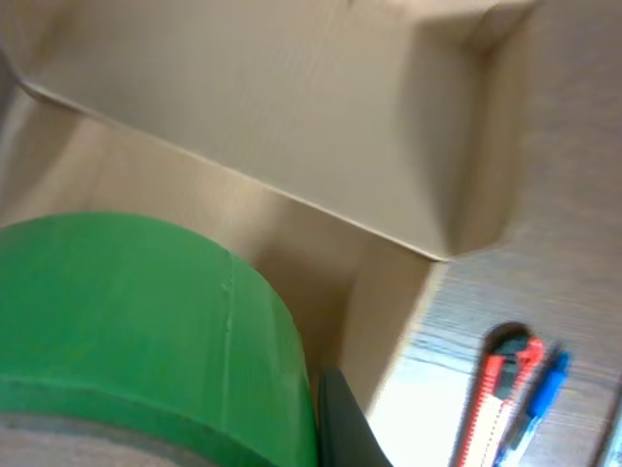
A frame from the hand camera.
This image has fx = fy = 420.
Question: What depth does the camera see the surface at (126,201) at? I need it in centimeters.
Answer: 27 centimeters

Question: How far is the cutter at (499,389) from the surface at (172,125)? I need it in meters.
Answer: 0.29 meters

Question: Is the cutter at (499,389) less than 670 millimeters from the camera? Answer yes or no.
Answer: yes

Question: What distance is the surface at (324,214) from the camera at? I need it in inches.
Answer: 11 inches

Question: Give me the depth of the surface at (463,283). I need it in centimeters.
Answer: 30 centimeters

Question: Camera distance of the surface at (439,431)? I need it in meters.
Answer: 0.32 meters

